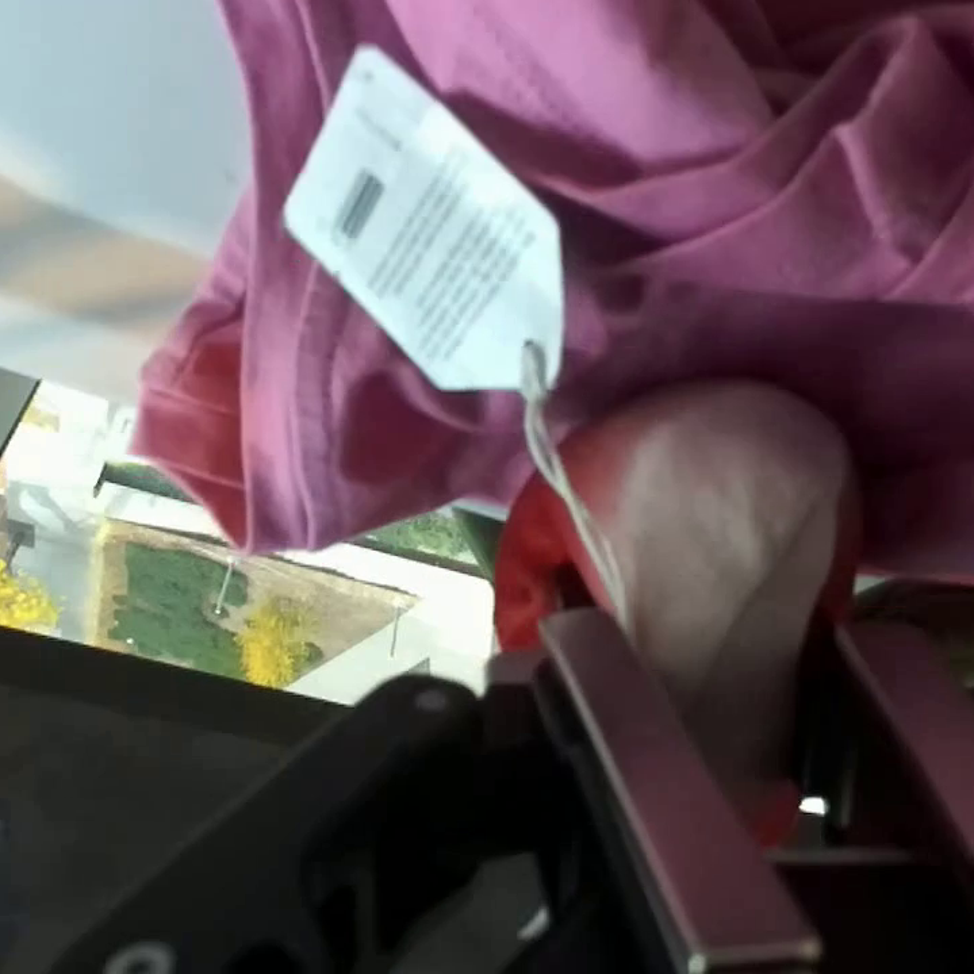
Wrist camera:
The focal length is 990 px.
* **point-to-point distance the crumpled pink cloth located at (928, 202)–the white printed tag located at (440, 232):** 2.6 inches
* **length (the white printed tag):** 1.9 inches
